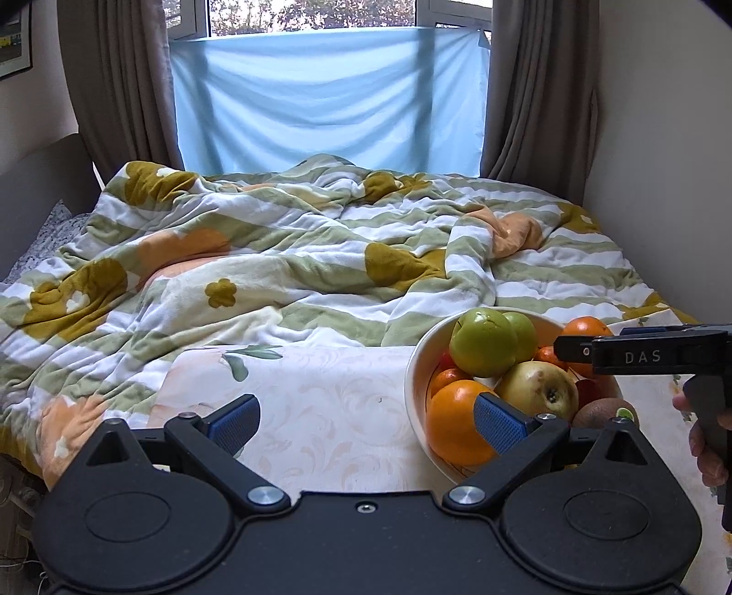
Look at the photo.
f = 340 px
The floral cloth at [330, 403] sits 0.276 metres from the camera.
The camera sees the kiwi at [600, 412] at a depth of 0.182 metres.
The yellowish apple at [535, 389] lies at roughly 0.207 metres from the camera.
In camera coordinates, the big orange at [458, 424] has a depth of 0.191 metres.
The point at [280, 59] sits 1.001 metres from the camera.
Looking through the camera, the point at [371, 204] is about 0.970 metres away.
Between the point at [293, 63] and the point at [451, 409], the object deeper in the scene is the point at [293, 63].
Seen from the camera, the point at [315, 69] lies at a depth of 1.048 metres.
